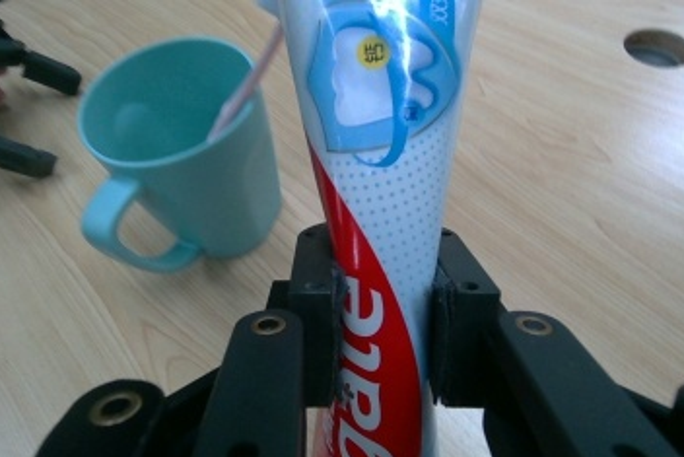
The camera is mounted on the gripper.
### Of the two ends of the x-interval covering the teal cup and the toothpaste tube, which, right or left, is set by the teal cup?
left

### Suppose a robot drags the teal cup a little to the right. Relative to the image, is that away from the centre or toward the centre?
toward the centre

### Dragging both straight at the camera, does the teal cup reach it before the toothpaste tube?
no

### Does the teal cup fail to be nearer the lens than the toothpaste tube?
yes

